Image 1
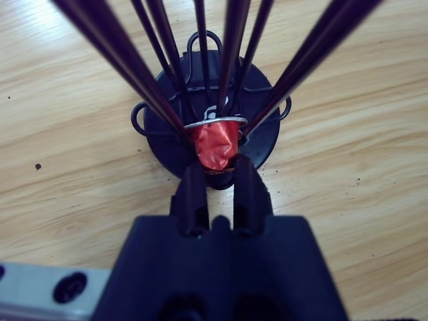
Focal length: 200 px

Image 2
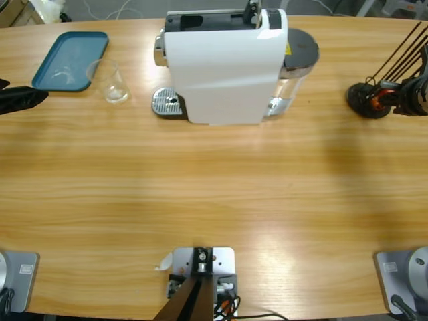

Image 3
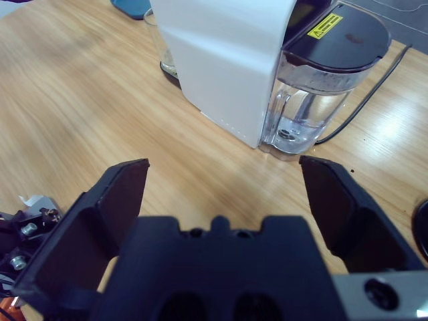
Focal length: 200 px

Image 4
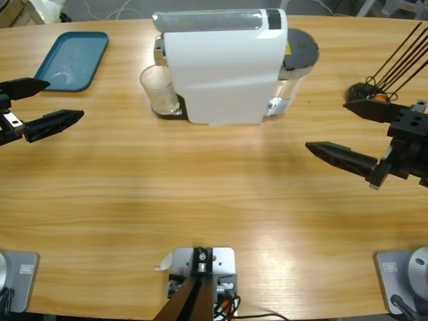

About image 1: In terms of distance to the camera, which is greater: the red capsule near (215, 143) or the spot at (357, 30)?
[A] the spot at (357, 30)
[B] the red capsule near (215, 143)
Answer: [A] the spot at (357, 30)
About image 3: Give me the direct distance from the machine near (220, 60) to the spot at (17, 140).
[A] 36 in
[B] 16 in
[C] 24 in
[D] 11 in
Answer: [B] 16 in
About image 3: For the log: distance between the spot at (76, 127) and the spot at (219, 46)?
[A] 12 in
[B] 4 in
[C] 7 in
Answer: [A] 12 in
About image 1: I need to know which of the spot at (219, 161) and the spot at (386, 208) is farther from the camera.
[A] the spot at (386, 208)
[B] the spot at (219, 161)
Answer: [A] the spot at (386, 208)
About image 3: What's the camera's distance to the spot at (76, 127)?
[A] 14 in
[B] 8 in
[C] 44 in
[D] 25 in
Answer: [A] 14 in
